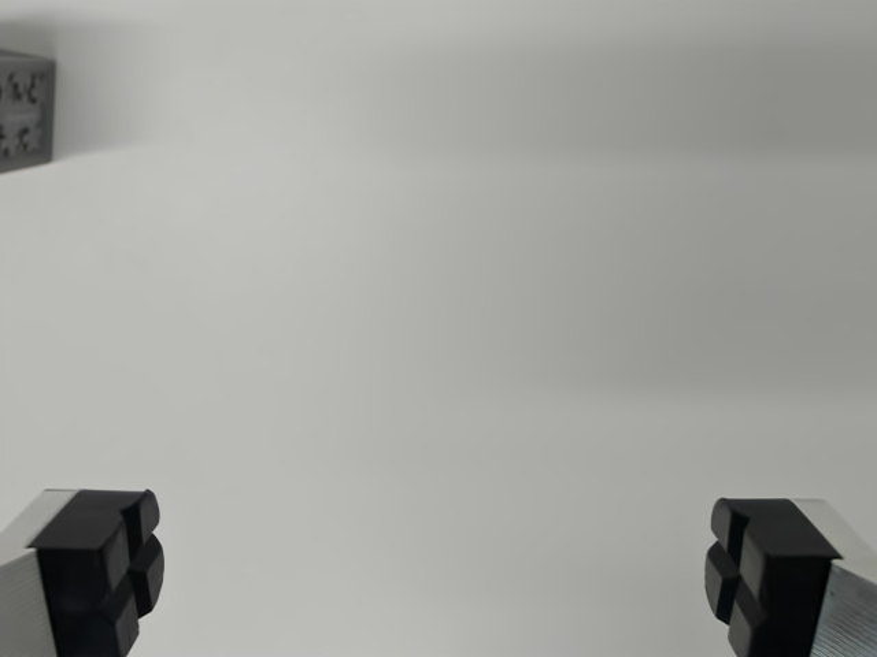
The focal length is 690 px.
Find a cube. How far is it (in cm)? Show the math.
Pixel: (25, 112)
Opposite edges: (28, 55), (28, 166)
Apparent span = 166 − 55 = 111 px
Actual span ≈ 5.3 cm
Depth = focal length × actual span ÷ apparent span = 690 × 5.3 ÷ 111 = 32.9 cm
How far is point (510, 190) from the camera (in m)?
0.368
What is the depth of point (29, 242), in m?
0.385
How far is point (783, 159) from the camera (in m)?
0.358
